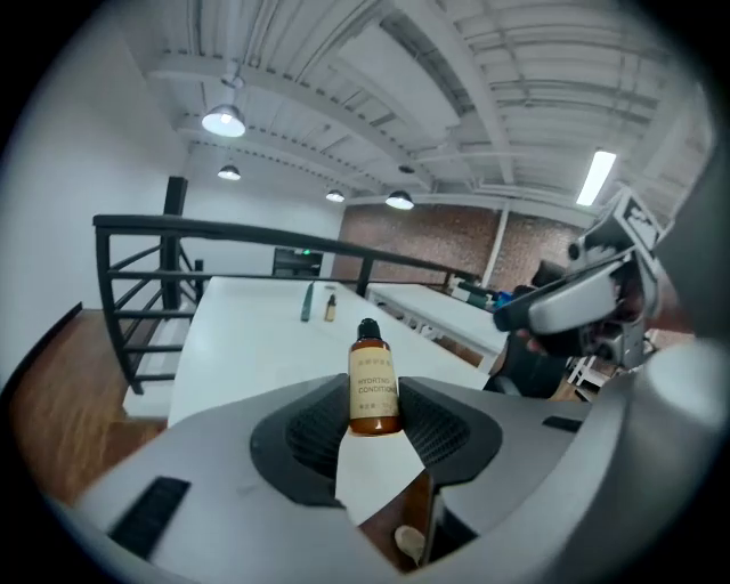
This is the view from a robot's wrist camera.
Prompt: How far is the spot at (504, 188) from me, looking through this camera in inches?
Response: 92.1 in

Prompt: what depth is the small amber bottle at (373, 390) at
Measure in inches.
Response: 3.7 in

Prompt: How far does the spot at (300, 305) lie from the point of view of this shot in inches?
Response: 22.2 in

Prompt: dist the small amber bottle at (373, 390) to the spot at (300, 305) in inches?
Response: 20.8 in

